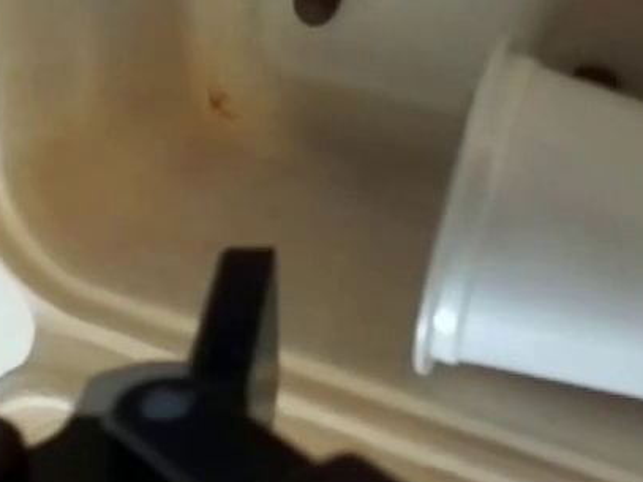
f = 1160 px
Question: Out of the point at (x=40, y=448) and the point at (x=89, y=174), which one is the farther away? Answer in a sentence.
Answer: Comparing how far the point at (x=40, y=448) and the point at (x=89, y=174) are from the camera, the farther is the point at (x=89, y=174).

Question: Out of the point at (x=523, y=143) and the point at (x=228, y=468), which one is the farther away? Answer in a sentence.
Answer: Comparing how far the point at (x=523, y=143) and the point at (x=228, y=468) are from the camera, the farther is the point at (x=523, y=143).

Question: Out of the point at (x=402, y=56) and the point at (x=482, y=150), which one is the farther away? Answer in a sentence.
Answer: Comparing how far the point at (x=402, y=56) and the point at (x=482, y=150) are from the camera, the farther is the point at (x=402, y=56).

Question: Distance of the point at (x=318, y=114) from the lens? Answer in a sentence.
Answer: The z-distance from the camera to the point at (x=318, y=114) is 20.7 centimetres.

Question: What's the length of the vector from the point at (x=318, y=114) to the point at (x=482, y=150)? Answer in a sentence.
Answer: The distance from the point at (x=318, y=114) to the point at (x=482, y=150) is 7.0 centimetres.

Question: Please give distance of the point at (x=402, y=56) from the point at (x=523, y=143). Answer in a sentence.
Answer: The distance from the point at (x=402, y=56) to the point at (x=523, y=143) is 5.7 centimetres.

